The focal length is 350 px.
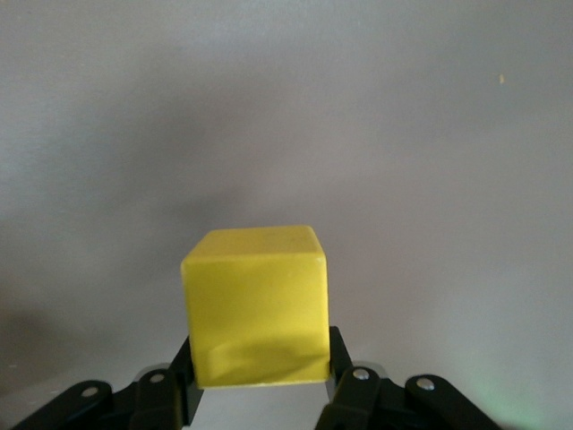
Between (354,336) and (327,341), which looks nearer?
(327,341)

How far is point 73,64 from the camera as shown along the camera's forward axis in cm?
25.0

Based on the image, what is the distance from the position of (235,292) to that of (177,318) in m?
0.287

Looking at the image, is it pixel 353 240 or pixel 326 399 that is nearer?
pixel 353 240

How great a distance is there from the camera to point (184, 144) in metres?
0.284

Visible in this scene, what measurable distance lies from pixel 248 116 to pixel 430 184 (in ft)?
0.580

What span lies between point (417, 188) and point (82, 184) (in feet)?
0.972

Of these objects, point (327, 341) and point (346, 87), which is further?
point (346, 87)

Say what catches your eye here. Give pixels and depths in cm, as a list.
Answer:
- yellow block [257, 305]: 11.4 cm

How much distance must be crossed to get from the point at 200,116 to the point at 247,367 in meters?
0.212

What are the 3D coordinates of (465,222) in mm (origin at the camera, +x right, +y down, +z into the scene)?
(176, 6, 344)

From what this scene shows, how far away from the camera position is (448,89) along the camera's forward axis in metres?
0.282

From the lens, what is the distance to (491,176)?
0.322m

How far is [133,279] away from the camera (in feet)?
1.120

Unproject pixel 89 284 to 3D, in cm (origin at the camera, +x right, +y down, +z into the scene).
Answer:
(-19.6, 6.7, 33.9)

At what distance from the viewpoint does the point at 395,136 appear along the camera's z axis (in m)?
0.297

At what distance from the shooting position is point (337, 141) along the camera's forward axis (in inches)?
11.58

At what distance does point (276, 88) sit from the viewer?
27.0cm
